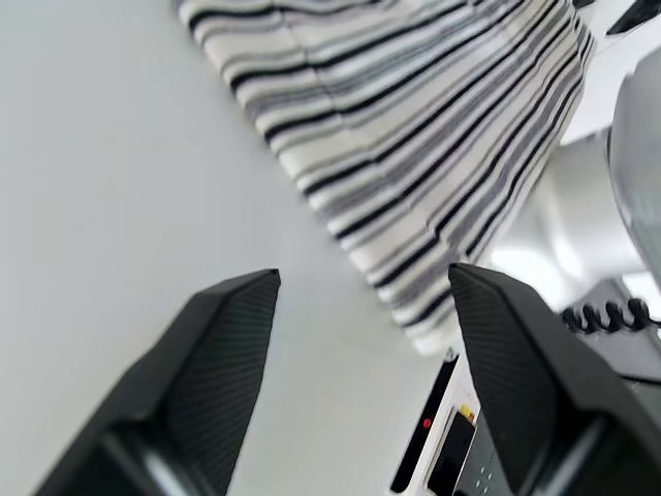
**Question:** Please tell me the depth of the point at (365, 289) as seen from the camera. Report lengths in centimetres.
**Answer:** The depth is 13.6 centimetres.

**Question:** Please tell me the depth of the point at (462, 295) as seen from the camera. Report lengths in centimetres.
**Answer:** The depth is 9.2 centimetres.

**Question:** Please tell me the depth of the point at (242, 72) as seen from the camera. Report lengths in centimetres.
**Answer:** The depth is 12.4 centimetres.

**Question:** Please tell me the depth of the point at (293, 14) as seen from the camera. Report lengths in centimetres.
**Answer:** The depth is 13.9 centimetres.

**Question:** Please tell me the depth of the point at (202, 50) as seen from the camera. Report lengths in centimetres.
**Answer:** The depth is 11.8 centimetres.

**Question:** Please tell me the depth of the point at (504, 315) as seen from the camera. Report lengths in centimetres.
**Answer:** The depth is 6.7 centimetres.

